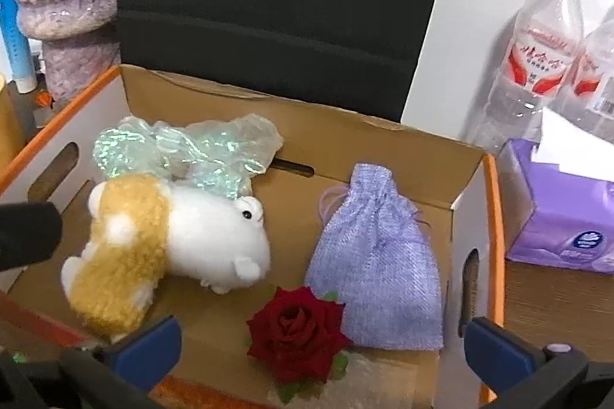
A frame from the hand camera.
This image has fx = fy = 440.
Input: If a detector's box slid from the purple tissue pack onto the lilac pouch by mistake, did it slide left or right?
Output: left
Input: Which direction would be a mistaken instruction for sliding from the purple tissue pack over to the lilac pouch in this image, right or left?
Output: right
